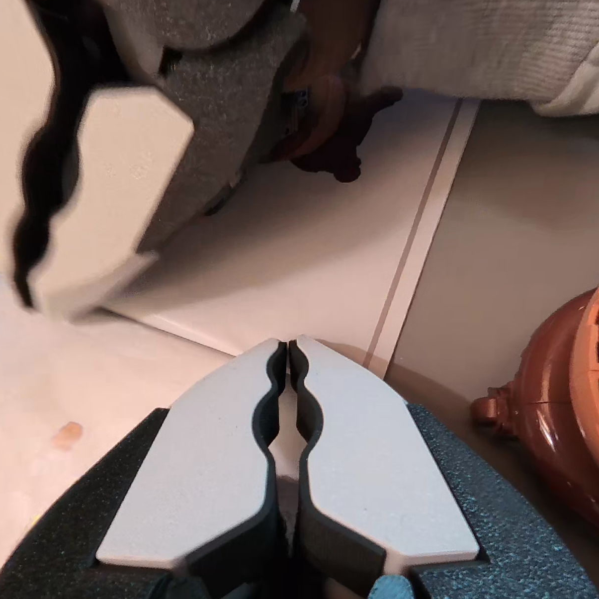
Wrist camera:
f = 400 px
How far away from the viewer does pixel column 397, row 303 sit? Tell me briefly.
Somewhere near 0.149 metres.
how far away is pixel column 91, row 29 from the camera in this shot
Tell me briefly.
About 0.127 metres from the camera.
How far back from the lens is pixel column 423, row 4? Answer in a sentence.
The camera is 0.146 metres from pixel column 423, row 4.
